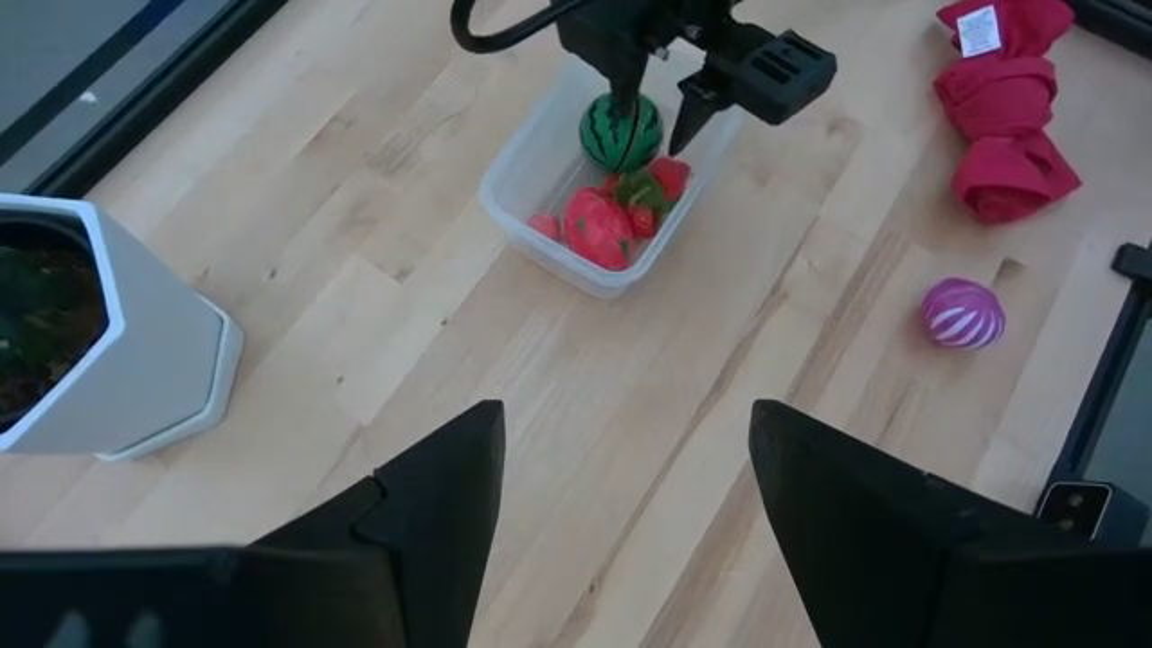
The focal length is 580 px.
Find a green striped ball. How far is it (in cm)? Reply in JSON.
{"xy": [621, 137], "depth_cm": 41.3}
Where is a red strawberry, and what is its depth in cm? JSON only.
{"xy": [598, 225], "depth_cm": 40.0}
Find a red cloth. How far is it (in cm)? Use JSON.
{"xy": [1014, 177], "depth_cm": 41.7}
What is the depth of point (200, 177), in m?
0.458
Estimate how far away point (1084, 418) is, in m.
0.420
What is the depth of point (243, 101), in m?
0.477
